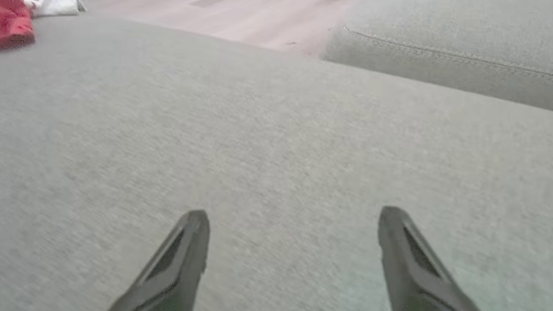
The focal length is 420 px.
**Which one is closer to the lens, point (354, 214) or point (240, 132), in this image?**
point (354, 214)

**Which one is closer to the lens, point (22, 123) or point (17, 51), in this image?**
point (22, 123)

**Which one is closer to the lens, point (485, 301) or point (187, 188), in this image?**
point (485, 301)

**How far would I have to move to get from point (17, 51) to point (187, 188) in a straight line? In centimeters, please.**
22.6 cm

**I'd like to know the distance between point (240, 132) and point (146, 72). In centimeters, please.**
10.6 cm

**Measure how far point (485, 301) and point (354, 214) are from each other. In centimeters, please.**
5.4 cm

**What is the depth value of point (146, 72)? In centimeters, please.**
28.2 cm

